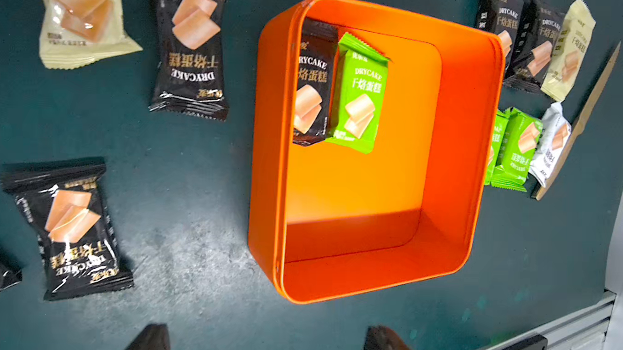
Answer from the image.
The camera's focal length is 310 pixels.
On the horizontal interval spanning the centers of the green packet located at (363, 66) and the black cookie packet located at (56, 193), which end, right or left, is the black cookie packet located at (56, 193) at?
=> Left
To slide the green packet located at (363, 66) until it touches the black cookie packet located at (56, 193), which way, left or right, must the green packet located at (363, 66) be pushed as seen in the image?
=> Left
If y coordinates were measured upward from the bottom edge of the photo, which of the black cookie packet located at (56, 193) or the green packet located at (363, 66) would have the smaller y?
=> The black cookie packet
